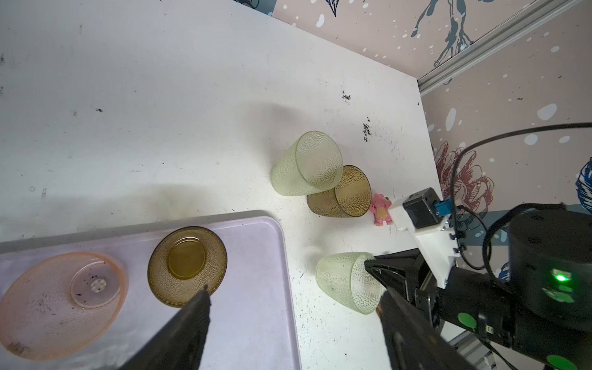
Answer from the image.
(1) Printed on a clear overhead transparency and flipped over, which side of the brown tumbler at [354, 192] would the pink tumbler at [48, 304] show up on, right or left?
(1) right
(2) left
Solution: 1
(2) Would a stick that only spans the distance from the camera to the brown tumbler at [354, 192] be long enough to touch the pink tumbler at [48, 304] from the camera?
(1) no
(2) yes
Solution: 2
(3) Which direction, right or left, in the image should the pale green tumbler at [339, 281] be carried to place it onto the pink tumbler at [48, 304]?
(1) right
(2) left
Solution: 2
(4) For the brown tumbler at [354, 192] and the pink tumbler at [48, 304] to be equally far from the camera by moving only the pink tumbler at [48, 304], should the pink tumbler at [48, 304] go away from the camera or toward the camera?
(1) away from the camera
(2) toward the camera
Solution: 1
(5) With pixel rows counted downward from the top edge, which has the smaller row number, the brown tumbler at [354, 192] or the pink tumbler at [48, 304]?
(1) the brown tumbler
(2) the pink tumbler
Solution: 1
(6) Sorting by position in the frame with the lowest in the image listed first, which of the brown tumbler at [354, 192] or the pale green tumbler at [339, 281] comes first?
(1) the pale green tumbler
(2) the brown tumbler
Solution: 1
